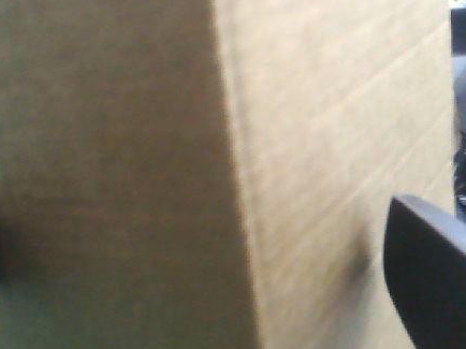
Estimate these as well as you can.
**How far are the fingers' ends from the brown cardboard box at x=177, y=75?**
5 cm.

